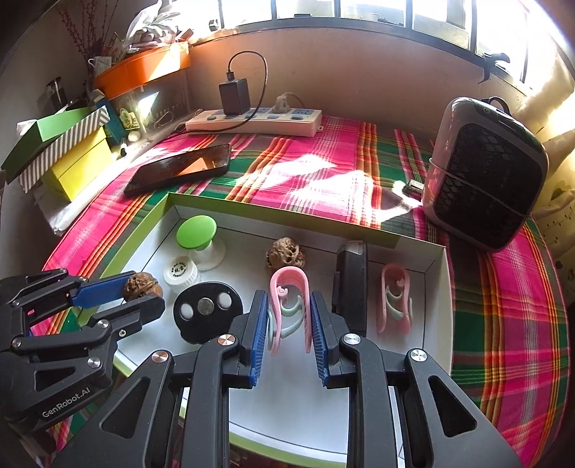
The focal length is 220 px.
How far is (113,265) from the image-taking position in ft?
0.45

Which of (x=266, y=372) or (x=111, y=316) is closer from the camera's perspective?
(x=111, y=316)

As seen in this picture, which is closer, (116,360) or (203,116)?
(116,360)

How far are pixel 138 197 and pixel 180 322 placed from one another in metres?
0.21

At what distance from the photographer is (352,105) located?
378mm

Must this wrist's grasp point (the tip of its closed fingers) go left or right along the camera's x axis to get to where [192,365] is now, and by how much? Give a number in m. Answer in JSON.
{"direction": "left", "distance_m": 0.035}

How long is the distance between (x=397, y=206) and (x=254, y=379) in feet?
0.68

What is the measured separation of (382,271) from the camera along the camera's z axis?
140mm

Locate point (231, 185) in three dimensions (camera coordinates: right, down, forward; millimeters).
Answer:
(-61, -63, 239)

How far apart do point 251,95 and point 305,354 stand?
0.52 metres

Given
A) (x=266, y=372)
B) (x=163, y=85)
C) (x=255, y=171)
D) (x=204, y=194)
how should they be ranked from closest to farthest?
1. (x=266, y=372)
2. (x=204, y=194)
3. (x=255, y=171)
4. (x=163, y=85)

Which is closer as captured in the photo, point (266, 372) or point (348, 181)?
point (266, 372)

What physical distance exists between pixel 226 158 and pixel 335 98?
0.29m

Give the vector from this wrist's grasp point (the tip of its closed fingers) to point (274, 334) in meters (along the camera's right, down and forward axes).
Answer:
(-0.007, 0.010, -0.023)

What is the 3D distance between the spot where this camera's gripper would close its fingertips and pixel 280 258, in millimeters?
29

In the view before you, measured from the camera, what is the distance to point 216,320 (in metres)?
0.13

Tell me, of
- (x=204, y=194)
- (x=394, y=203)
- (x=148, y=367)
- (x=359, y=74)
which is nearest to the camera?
(x=148, y=367)

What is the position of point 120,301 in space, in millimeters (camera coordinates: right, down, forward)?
(-136, 49, 141)

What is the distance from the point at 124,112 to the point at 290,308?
602 millimetres

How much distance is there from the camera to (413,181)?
0.744 feet

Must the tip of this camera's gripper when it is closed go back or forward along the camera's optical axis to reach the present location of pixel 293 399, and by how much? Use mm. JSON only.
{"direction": "back", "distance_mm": 22}

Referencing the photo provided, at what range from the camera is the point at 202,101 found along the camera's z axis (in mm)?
481

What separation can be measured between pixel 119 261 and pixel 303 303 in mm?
148

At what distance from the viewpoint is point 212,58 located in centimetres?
38.2

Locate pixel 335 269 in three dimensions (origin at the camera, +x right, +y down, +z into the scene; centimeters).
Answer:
(3.7, 2.1, 16.2)

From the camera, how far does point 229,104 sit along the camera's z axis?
0.33 m

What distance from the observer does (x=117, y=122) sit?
1.294 feet
